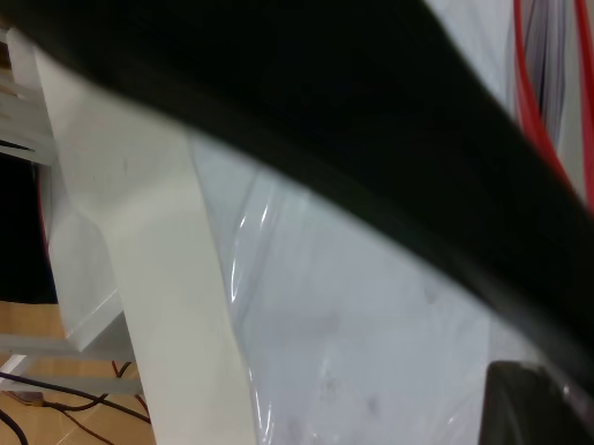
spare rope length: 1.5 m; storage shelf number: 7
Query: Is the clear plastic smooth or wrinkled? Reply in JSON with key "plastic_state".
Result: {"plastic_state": "wrinkled"}
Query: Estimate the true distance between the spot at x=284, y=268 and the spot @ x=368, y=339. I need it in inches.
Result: 2.2 inches.
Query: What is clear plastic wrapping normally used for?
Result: covering and protecting items
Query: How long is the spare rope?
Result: 1.5 m
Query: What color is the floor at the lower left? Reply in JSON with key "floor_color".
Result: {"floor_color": "light brown"}
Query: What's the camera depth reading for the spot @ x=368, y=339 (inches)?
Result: 10.8 inches.
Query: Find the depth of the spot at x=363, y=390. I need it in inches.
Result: 10.7 inches.
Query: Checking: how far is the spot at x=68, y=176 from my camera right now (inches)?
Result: 17.6 inches.
